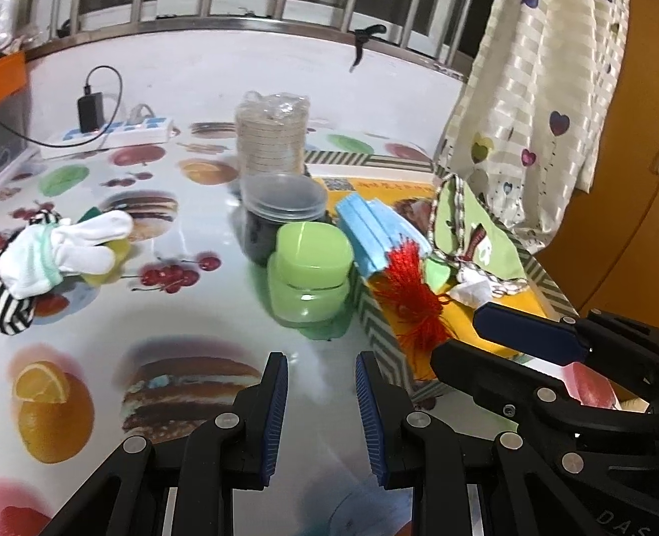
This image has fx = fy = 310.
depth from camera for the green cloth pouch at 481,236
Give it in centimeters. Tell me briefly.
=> The range from the camera to the green cloth pouch at 481,236 is 26.9 cm.
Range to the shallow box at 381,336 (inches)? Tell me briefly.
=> From where the picture was taken, the shallow box at 381,336 is about 7.9 in away.
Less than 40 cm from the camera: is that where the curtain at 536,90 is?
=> no
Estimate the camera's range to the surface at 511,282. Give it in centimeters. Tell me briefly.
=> Relative to the camera, the surface at 511,282 sits at a depth of 28.0 cm.
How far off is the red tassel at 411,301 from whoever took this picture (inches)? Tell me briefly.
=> The z-distance from the camera to the red tassel at 411,301 is 9.0 in.
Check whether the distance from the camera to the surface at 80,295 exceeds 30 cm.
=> no
